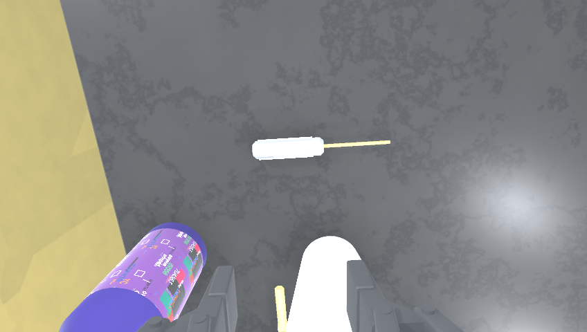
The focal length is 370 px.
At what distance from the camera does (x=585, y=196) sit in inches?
13.93

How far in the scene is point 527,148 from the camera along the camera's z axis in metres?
0.344

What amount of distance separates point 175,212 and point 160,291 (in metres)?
0.107

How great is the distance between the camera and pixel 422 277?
1.240ft

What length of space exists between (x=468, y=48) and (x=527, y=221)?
0.585ft

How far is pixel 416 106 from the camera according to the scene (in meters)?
0.337

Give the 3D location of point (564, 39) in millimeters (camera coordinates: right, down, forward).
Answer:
(234, -110, 320)

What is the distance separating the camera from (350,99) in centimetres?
33.6

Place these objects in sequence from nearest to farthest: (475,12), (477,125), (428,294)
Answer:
1. (475,12)
2. (477,125)
3. (428,294)

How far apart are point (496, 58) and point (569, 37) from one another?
0.062 metres

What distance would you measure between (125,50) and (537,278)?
1.488ft

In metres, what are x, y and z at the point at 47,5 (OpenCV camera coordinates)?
(-0.560, -0.366, 0.846)

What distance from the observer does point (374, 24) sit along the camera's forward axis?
0.321 meters

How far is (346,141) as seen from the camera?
346 millimetres

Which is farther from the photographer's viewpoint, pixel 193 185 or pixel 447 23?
pixel 193 185

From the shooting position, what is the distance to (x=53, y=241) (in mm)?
774

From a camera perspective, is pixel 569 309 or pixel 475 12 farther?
pixel 569 309
